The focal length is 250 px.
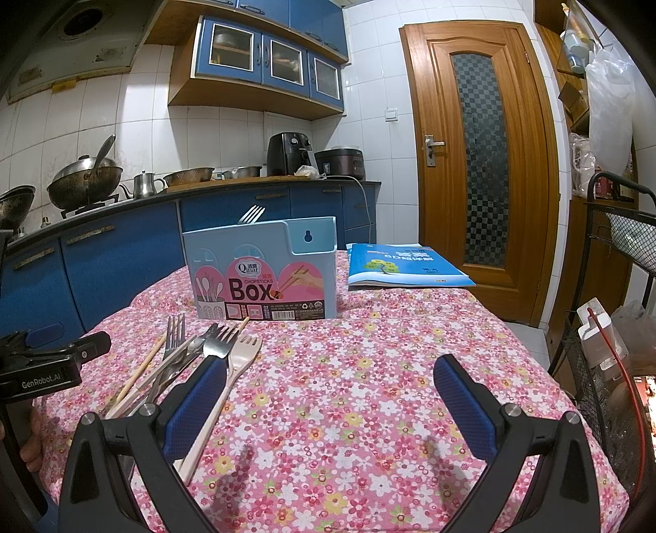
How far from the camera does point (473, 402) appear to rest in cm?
6.8

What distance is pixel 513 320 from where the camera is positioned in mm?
1221

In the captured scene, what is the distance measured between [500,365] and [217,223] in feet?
2.663

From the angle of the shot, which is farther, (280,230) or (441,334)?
(280,230)

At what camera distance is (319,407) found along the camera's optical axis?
15.8 cm

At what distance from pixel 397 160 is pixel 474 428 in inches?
63.49

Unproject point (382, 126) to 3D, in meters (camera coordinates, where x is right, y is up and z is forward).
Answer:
(0.344, 1.023, 1.360)

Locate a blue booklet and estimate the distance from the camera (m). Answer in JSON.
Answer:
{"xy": [404, 265], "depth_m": 0.436}

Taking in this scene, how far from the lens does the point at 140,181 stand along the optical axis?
2.576ft

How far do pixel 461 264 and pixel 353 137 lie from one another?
3.570 ft

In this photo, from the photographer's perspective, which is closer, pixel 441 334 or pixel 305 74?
pixel 441 334

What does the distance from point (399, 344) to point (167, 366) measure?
21.7 centimetres

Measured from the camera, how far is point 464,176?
1123 mm

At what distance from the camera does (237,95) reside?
955 mm

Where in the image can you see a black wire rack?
[615,328]

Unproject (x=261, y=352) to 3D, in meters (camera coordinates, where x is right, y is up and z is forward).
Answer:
(-0.063, -0.063, 0.224)

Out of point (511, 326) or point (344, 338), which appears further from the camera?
point (511, 326)

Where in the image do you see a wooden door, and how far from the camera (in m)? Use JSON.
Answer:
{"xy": [479, 164], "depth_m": 1.064}

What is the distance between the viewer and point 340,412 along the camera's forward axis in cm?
15.3

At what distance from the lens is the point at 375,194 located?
1557 millimetres
